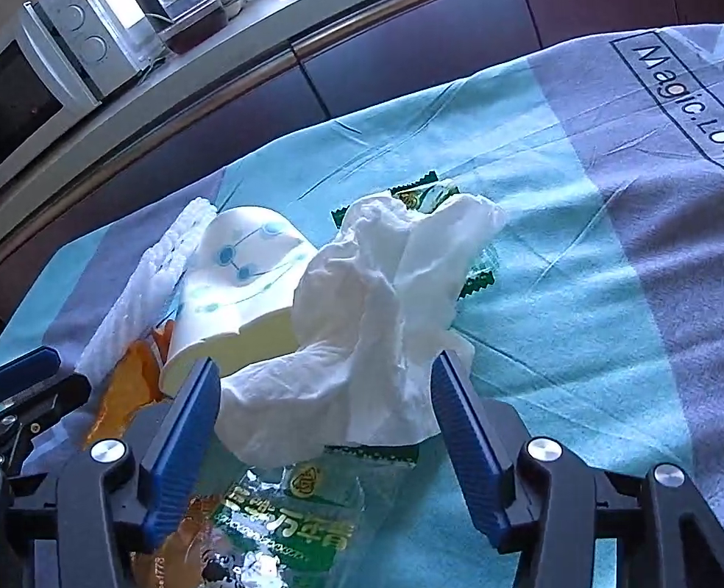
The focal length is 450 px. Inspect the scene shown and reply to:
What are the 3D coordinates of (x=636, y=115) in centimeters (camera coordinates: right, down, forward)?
(15.7, -9.5, 20.6)

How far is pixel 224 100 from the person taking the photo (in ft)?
1.757

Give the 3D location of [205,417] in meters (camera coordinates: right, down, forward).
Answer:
(-0.040, 0.033, 0.109)

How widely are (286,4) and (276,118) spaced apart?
0.522ft

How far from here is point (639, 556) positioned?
6.0 centimetres

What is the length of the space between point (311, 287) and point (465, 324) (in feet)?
0.214

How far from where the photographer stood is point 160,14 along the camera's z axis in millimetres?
843

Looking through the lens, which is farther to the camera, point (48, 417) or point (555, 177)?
point (555, 177)

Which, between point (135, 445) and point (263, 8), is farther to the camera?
point (263, 8)

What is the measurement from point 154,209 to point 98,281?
0.090m

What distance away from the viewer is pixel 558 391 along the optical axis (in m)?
0.141

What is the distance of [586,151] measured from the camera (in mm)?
206

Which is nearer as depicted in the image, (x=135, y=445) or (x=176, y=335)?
(x=135, y=445)

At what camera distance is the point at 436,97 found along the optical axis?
0.949ft

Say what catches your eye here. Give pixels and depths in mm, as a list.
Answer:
- crumpled white tissue (380, 311): 140 mm

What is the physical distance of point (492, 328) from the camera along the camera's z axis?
169mm

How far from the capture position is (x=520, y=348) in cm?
15.8

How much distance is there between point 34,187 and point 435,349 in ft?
2.204
